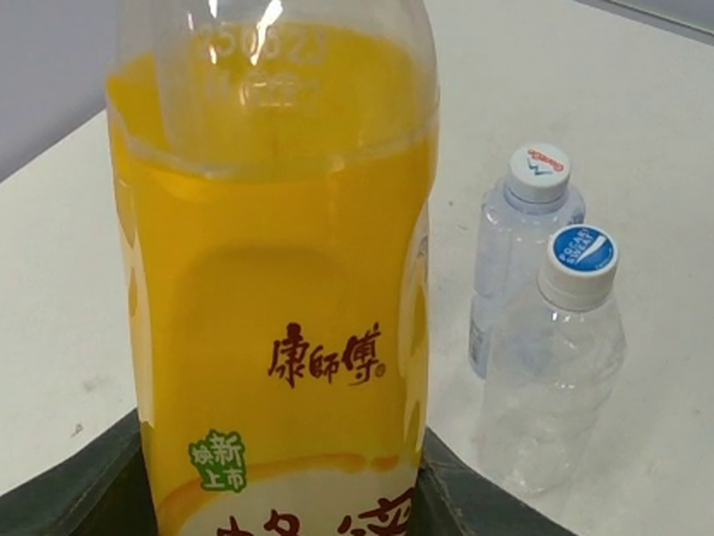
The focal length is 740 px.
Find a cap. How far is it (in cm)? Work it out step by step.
Position in the image: (579, 264)
Opposite edges: (566, 309), (592, 226)
Size in pixels = √((592 - 566)² + (309 - 226)²) = 87 px
Actual size ≈ 3.7 cm
Depth = focal length · actual size / size in pixels = 740 · 3.7 / 87 = 31.5 cm
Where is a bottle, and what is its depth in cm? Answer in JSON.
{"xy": [271, 79], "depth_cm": 7.8}
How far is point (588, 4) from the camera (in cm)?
78.2
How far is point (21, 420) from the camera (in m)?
0.549
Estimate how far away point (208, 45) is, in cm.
7.8
